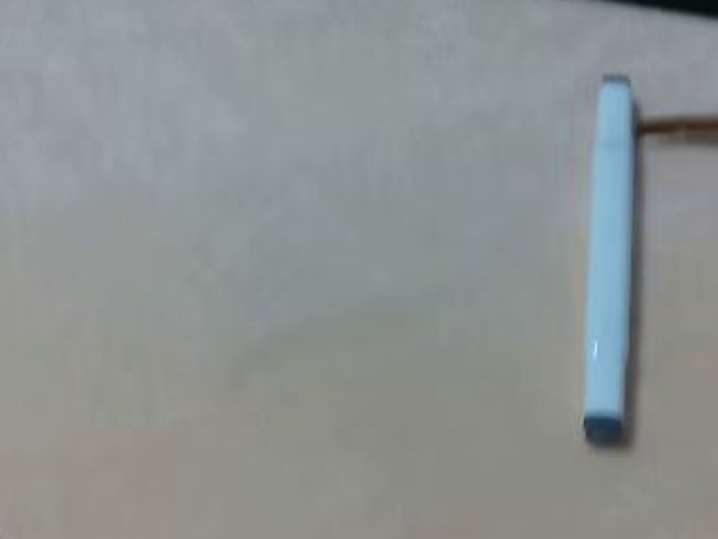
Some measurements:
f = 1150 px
Operator: Need the farther of the white pen located at (609,260) and the point at (550,16) from the camera.
Robot: point at (550,16)
Operator: Camera-to-point at (382,89) range in metres? Number only.
Robot: 0.465
Operator: Please verify whether the lens is less than 0.64m from the point at (10,347).
Robot: Yes
Operator: How far apart are the point at (267,335) and the white pen located at (609,260) in real space, point to point in metres? Number only.
Robot: 0.125
Operator: From where this photo was taken, how far away is the point at (267,335) in metres? Number only.
Robot: 0.411
Operator: From the camera, how far is the point at (416,398) in metres? Number only.
Robot: 0.392
Operator: How much distance separates the camera from the point at (397,278) in metres? Number only.
Robot: 0.418
